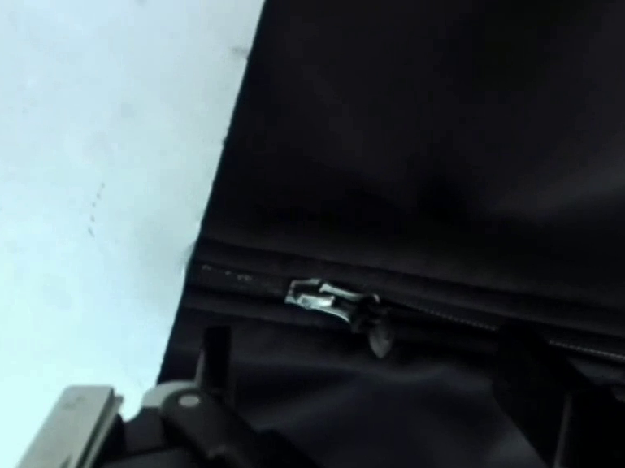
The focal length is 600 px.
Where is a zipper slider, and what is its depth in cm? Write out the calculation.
Position in the image: (316, 295)
Edge pixels: (298, 279), (391, 334)
Apparent size = √((391 − 298)² + (334 − 279)²) = 108 px
Physical size ≈ 3.4 cm
Depth = focal length × physical size ÷ apparent size = 600 × 3.4 ÷ 108 = 18.9 cm
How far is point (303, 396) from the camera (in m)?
0.189
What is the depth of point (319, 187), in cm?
15.9
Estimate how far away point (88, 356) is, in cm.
17.1
